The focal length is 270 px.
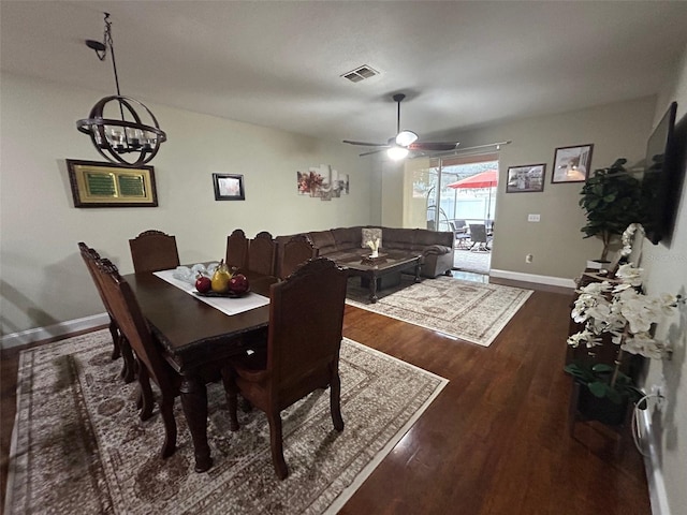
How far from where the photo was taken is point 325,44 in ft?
7.19

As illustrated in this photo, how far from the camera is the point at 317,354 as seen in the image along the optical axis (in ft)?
4.71

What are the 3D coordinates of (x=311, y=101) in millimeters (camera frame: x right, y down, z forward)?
(-398, -1961, 3438)

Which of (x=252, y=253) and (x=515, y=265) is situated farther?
(x=515, y=265)

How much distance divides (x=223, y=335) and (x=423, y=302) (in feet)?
9.79

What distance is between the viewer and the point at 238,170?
4.27 m

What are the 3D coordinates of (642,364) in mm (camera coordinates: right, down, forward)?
(2220, 793, 2033)

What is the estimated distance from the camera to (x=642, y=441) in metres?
1.54

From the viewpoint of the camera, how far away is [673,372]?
4.33ft

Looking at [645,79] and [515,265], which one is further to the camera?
[515,265]

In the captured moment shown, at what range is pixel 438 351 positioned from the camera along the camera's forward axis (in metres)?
2.57

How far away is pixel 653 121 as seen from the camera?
11.4ft

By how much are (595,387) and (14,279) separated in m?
4.87

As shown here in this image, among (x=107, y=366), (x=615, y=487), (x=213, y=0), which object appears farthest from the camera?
(x=107, y=366)

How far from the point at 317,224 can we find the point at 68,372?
4179 millimetres

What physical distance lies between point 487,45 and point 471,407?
280cm

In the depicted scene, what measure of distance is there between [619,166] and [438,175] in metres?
2.78

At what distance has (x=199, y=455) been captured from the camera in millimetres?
1409

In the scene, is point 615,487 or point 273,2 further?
point 273,2

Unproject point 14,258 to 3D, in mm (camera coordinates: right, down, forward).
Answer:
(-3283, 5, 2732)

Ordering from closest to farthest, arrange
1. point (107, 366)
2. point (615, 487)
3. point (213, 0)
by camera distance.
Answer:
point (615, 487) → point (213, 0) → point (107, 366)

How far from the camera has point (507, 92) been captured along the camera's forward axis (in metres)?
3.28

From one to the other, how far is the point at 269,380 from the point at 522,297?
3.92 meters
